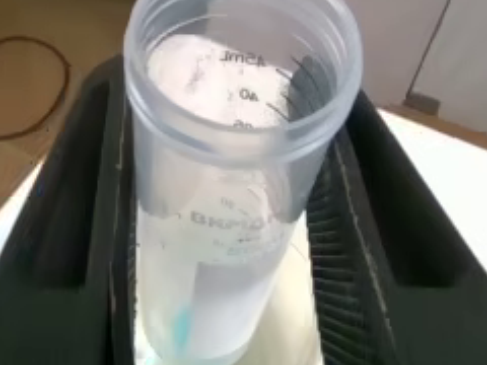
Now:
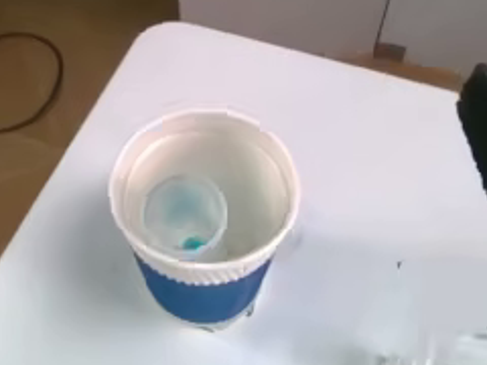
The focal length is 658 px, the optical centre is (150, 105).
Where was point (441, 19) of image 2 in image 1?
[483, 76]
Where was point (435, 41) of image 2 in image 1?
[473, 99]
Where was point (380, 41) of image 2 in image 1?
[413, 91]
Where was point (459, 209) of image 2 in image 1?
out of view
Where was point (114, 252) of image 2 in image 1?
hidden
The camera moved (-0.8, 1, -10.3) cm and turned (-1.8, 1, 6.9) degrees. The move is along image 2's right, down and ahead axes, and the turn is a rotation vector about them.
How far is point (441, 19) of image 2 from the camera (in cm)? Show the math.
Match in image 1: (483, 76)
Lens distortion: small
Corrected for the turn = (483, 76) rotated by (1.8, -1, -6.9) degrees = (463, 17)
Shift in x = 463 - 441 = 22 px
Pixels from centre = 463 - 150 = 313 px
Depth = (focal length * move right - pixels from centre * move ahead) / shift = (658 * (-0.8) - 313 * (-10.3)) / 22 = (-526.4 - (-3223.9)) / 22 = 2697.5 / 22 = 122.6 cm
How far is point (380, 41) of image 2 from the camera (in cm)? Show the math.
Match in image 1: (413, 91)
Lens distortion: small
Corrected for the turn = (413, 91) rotated by (1.8, -1, -6.9) degrees = (395, 40)
Shift in x = 395 - 380 = 15 px
Pixels from centre = 395 - 150 = 245 px
Depth = (focal length * move right - pixels from centre * move ahead) / shift = (658 * (-0.8) - 245 * (-10.3)) / 15 = (-526.4 - (-2523.5)) / 15 = 1997.1 / 15 = 133.1 cm
